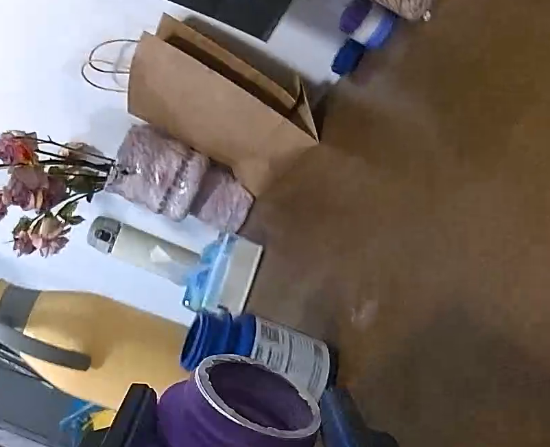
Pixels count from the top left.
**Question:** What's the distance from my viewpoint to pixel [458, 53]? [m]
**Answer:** Depth: 0.299 m.

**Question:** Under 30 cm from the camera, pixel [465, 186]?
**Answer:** yes

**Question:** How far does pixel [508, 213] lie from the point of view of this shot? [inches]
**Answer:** The depth is 7.7 in.

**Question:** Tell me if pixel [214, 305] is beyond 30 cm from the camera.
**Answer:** yes

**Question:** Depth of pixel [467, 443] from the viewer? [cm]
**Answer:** About 15.5 cm.

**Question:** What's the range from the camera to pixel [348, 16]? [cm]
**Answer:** 46.6 cm or so.

